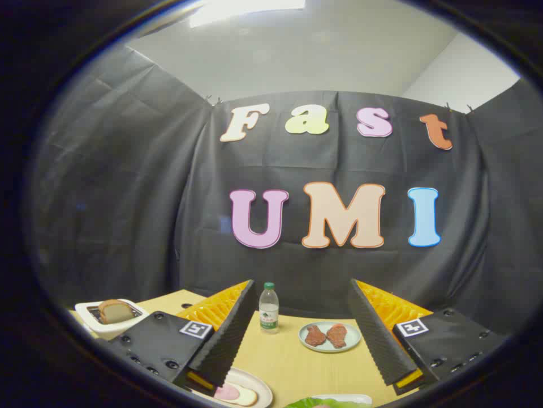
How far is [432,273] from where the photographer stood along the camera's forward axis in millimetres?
550

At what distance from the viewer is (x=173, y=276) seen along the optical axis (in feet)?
3.023

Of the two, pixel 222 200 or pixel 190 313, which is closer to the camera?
pixel 190 313

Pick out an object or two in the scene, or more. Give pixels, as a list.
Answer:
- table [291,362]
- bright ceiling panel [249,8]

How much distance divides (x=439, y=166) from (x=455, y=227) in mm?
379

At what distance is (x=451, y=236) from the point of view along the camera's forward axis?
0.553 metres

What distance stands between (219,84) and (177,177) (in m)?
2.231

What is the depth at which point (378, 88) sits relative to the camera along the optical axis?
1998 mm

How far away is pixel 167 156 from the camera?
0.984 m

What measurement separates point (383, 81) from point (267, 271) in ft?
10.307

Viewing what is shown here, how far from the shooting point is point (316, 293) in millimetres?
728

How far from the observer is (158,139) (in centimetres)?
92.5

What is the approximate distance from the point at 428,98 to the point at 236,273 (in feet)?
8.952

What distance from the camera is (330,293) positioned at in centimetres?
70.8

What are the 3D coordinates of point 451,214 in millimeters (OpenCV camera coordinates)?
(858, 48, 580)

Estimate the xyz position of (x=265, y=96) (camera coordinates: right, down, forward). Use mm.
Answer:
(-84, -862, 1107)

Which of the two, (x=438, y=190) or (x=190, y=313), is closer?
(x=190, y=313)

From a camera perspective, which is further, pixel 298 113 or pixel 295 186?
pixel 298 113
